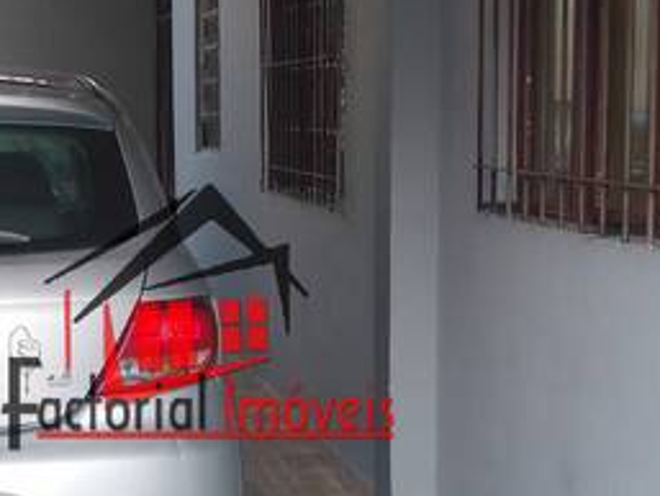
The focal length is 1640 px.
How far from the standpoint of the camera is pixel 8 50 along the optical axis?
14876 mm

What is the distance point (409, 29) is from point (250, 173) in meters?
4.22

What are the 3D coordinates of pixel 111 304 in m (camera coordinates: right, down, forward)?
(-0.46, 0.12, 3.44)

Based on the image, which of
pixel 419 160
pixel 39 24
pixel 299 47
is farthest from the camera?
pixel 39 24

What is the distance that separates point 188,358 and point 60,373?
0.30m

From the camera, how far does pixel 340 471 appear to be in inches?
255

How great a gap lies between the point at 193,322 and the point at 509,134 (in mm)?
1192

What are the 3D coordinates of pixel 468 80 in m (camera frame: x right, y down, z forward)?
(0.38, -0.46, 4.61)

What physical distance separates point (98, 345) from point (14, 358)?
0.60ft

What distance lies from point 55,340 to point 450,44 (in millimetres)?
1836

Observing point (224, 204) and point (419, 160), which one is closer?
point (419, 160)

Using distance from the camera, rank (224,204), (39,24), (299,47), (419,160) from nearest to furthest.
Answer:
(419,160), (299,47), (224,204), (39,24)

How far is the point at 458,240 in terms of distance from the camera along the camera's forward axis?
15.4 ft

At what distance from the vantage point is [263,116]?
848 cm

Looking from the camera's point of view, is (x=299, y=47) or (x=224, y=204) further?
(x=224, y=204)

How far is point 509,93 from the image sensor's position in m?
4.33

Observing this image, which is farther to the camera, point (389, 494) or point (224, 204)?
point (224, 204)

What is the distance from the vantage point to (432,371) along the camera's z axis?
16.2 feet

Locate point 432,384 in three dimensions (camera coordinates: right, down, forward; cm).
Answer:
(31, 41, 492)

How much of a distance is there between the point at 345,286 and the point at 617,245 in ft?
10.2

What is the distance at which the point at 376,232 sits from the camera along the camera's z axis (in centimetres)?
593

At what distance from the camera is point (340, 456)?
6.62m

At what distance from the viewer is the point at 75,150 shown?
3.79m
